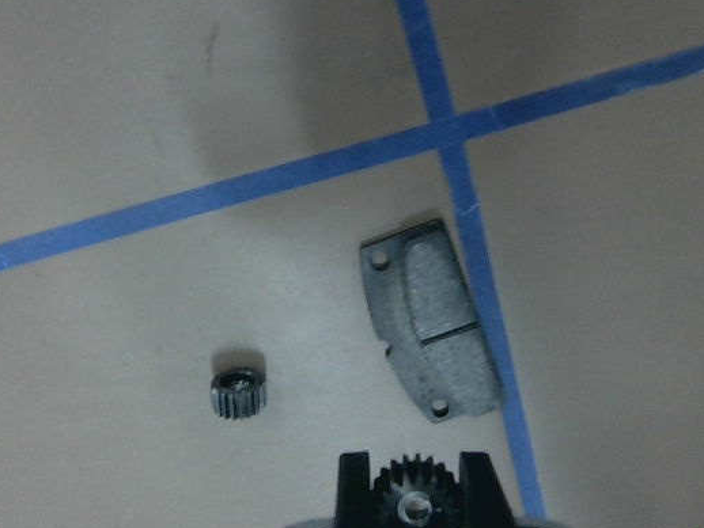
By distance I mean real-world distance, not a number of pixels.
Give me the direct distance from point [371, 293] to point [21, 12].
154 millimeters.
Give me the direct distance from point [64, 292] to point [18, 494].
100 millimeters.
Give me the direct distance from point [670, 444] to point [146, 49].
280 millimeters.
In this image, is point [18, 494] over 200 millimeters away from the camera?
Yes.
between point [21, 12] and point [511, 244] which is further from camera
Point [511, 244].
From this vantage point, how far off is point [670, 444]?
292 millimeters.
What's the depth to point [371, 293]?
248 millimeters.
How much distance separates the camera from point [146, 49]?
213 millimeters.
